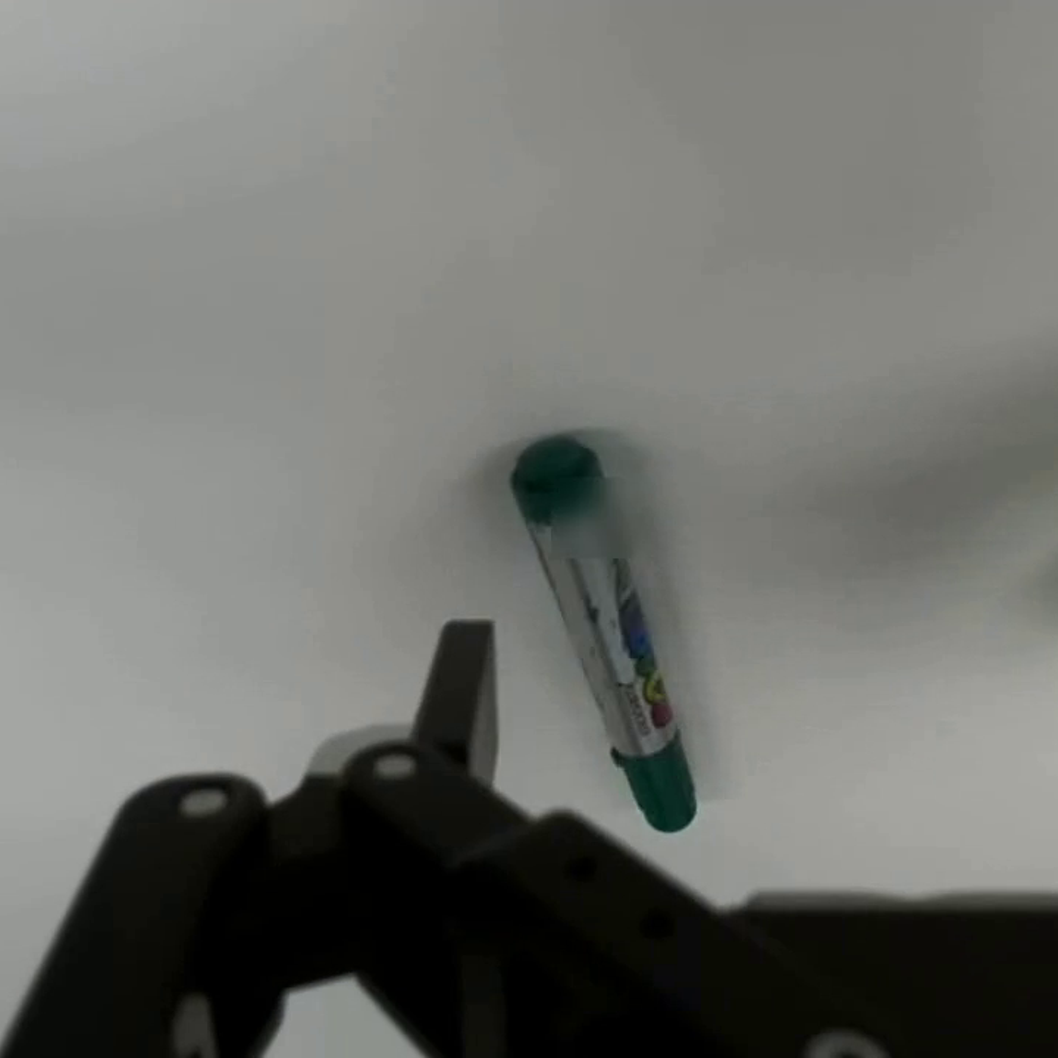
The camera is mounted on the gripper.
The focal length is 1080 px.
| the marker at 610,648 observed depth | 249 millimetres |
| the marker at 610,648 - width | 19 millimetres |
